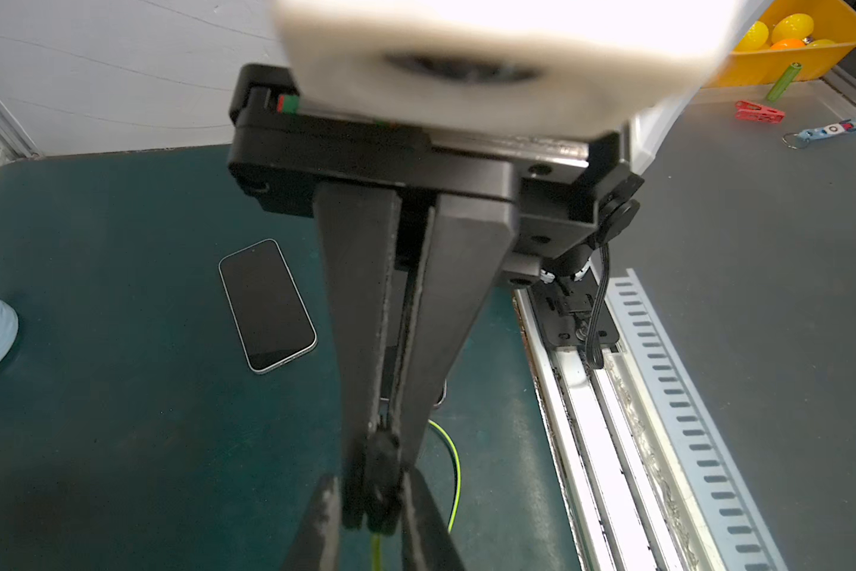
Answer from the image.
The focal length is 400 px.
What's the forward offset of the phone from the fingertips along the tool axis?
29.8 cm
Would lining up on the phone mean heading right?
no
